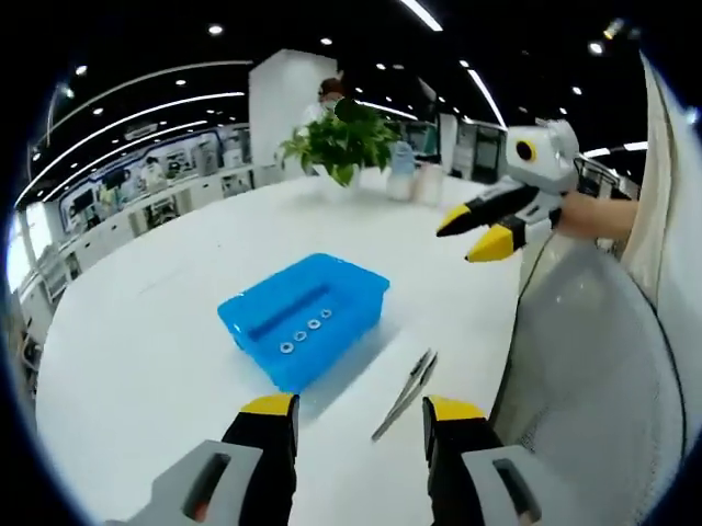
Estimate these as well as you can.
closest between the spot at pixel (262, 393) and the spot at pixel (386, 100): spot at pixel (262, 393)
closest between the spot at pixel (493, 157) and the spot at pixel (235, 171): spot at pixel (235, 171)
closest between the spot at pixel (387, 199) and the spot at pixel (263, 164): spot at pixel (387, 199)
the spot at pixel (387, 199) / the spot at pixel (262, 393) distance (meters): 0.7
